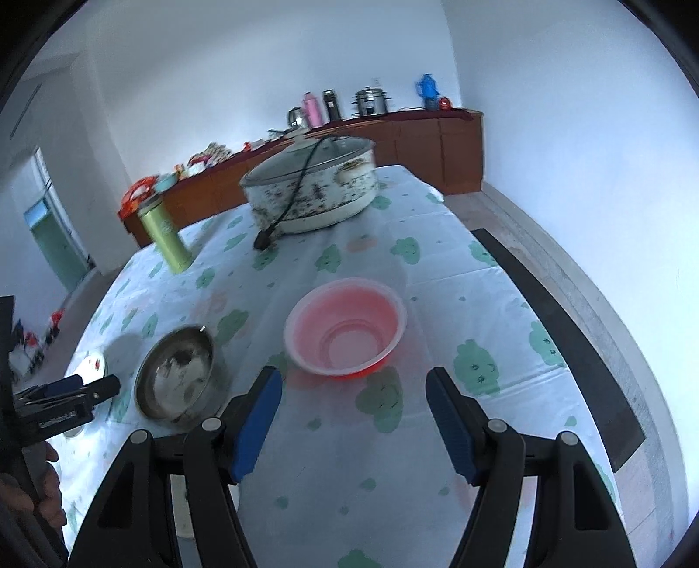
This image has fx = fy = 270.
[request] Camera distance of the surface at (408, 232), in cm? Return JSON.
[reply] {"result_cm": 43.5}
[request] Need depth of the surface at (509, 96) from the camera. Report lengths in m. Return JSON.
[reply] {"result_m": 1.234}
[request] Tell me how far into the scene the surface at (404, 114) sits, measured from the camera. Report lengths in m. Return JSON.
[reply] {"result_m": 1.828}
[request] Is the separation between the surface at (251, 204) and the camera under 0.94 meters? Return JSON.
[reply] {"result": true}
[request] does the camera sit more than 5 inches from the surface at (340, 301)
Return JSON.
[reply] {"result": true}
